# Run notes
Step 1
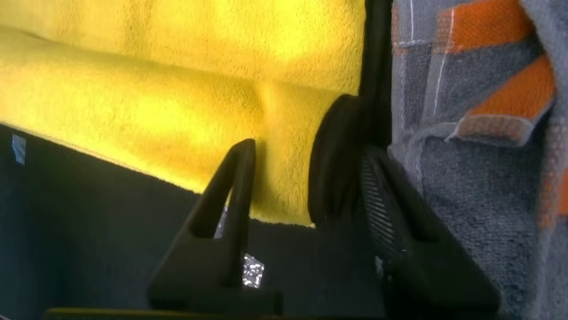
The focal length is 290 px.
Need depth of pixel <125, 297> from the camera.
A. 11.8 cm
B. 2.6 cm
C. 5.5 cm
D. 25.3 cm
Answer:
D
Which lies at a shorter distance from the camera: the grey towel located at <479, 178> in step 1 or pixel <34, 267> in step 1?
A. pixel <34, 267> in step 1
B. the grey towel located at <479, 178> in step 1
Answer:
B
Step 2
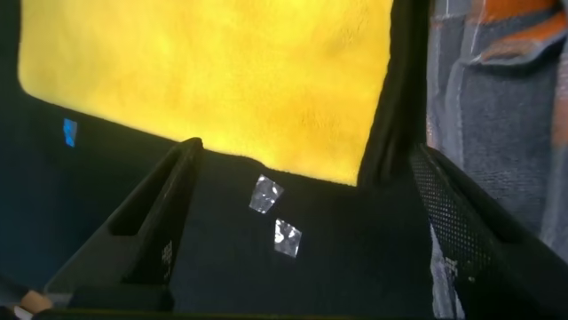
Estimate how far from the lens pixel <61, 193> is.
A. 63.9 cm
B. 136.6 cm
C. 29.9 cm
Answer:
C
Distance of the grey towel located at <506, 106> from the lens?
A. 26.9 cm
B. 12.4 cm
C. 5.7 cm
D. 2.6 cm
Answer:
B
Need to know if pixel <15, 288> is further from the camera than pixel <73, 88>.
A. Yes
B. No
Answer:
A
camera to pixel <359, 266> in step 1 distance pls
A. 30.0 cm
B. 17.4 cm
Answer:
B
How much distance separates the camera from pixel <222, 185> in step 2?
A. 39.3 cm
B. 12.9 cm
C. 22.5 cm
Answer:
C
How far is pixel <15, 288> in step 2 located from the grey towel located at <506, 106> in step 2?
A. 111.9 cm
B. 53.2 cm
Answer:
B
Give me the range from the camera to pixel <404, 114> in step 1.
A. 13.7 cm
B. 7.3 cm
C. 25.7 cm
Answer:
A
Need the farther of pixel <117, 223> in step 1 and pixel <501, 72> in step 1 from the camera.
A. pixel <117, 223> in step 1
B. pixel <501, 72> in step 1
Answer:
A
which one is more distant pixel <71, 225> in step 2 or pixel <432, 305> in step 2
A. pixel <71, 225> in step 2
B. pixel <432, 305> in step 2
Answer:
A
